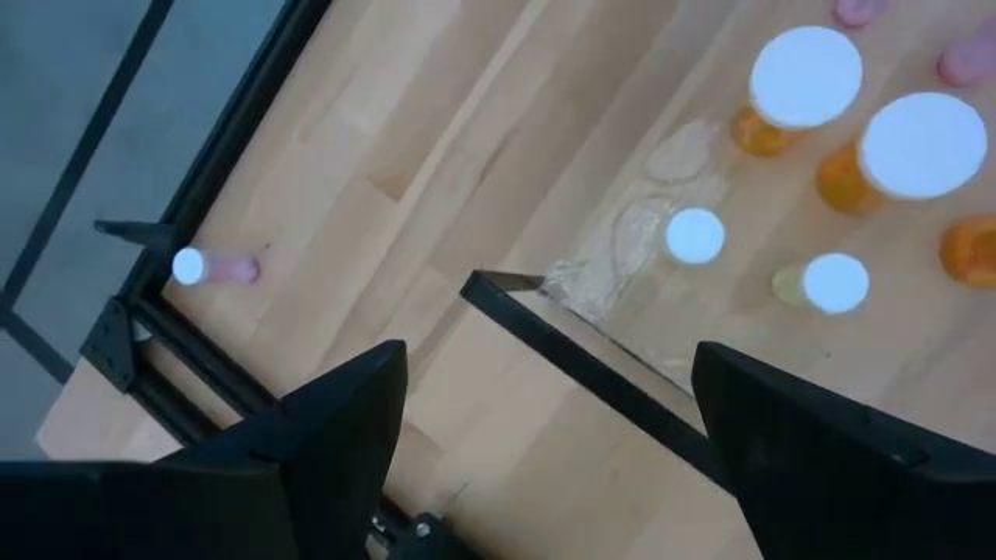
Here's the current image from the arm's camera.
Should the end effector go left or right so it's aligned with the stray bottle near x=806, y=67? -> Right.
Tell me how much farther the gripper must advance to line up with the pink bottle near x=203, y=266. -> Approx. 0.245 m.
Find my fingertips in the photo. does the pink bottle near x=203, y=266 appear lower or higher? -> In the photo, the pink bottle near x=203, y=266 appears higher than the fingertips.
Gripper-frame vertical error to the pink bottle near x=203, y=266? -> The TCP, moving up or down in gripper coordinates to center on the pink bottle near x=203, y=266, needs to go 0.055 m down.
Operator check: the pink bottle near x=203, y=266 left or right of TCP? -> For the pink bottle near x=203, y=266, it's left.
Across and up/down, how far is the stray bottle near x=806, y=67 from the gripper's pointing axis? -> Move the gripper 0.127 m right and 0.071 m up.
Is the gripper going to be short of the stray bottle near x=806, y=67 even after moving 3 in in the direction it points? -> yes
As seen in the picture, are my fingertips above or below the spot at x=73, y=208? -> The fingertips appear below the spot at x=73, y=208 in the picture.
